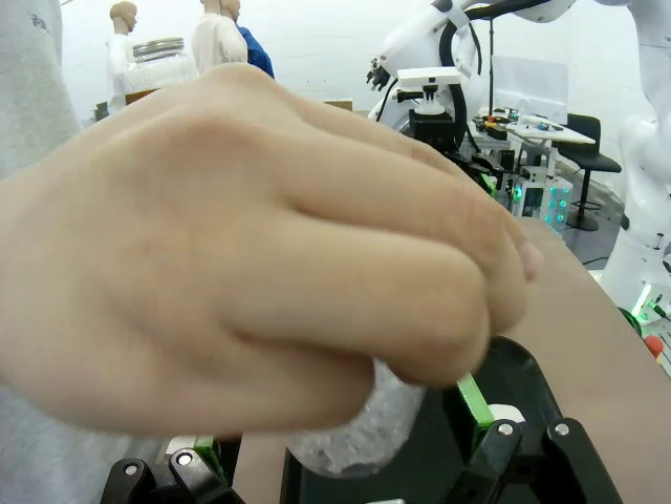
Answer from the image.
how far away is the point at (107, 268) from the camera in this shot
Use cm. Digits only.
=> 6.6
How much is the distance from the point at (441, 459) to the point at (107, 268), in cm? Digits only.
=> 32.1
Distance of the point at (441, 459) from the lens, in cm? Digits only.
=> 30.4
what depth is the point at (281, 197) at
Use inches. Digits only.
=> 2.7
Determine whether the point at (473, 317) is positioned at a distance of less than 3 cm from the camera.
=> no
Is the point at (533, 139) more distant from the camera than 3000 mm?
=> no
